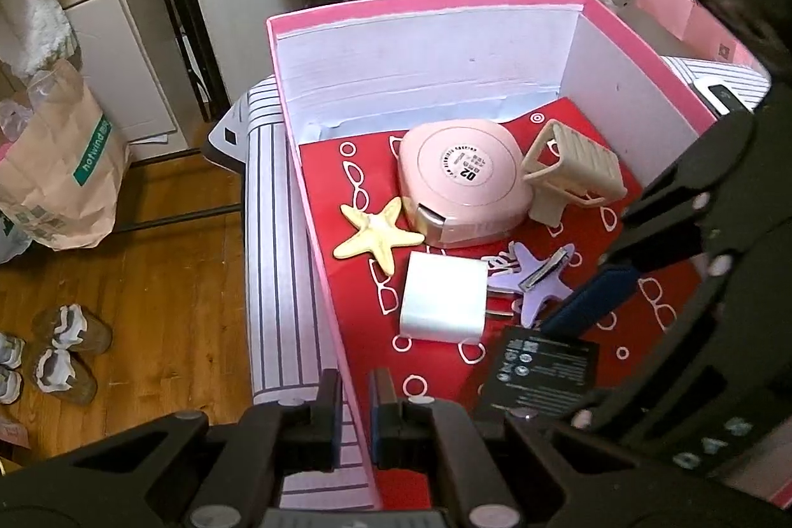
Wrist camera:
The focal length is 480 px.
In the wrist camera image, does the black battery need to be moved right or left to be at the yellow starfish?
left
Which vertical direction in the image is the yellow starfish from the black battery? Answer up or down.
up
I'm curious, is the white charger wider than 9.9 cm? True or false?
false
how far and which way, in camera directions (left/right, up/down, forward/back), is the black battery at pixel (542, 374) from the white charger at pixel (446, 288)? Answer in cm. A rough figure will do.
4 cm right / 4 cm down / 4 cm back
